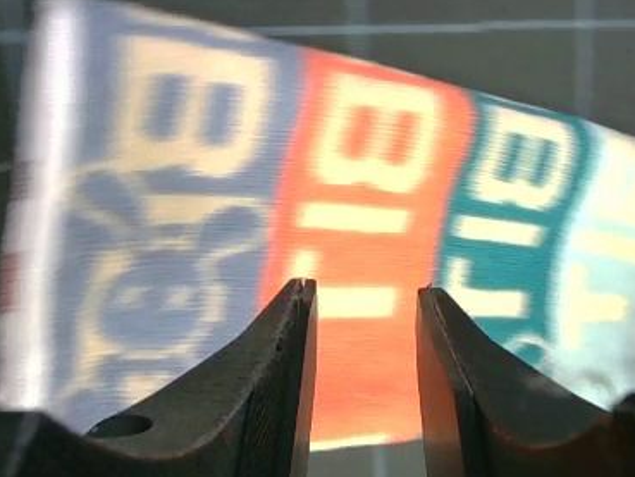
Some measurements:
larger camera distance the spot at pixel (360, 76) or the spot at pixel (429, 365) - The spot at pixel (360, 76)
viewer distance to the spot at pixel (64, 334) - 19 cm
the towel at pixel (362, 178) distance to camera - 21 cm
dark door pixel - No dark door in this image
